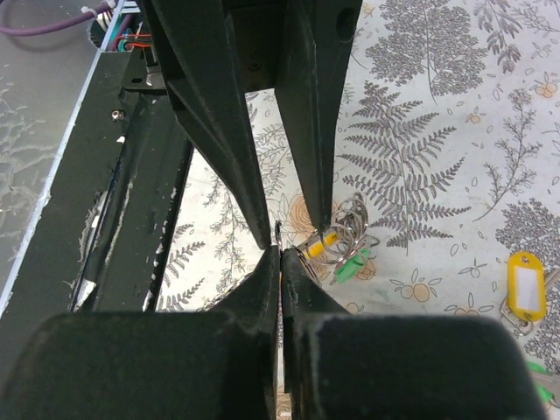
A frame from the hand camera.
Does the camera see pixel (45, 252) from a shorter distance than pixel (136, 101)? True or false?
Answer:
true
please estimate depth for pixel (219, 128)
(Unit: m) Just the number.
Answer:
0.115
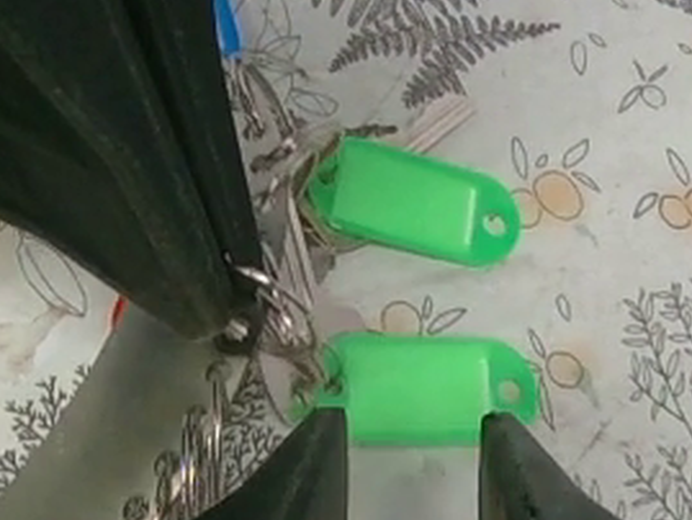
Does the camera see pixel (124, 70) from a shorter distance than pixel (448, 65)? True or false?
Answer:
true
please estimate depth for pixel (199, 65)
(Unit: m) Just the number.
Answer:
0.128
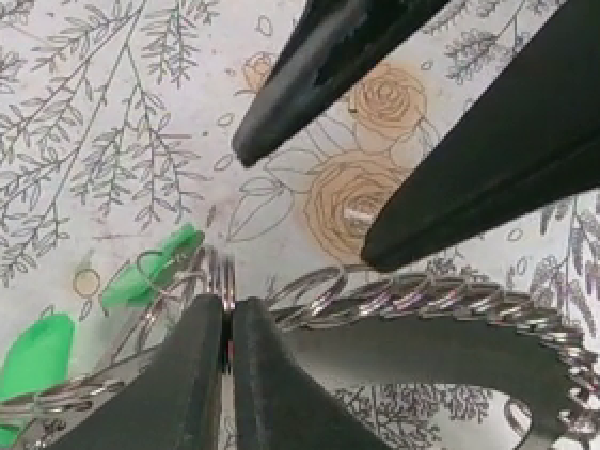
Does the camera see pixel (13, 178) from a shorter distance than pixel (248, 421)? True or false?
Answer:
false
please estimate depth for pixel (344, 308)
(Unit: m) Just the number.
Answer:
0.181
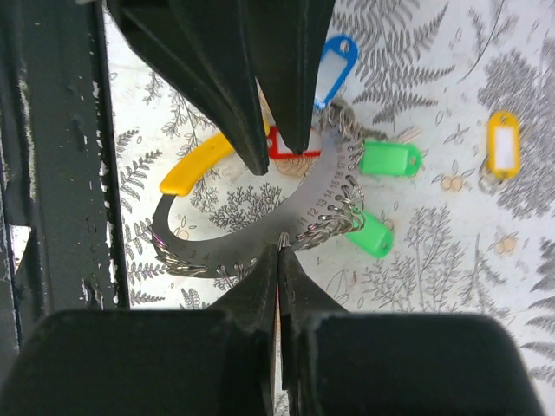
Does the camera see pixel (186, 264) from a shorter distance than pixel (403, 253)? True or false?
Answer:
true
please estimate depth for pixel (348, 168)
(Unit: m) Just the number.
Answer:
0.184
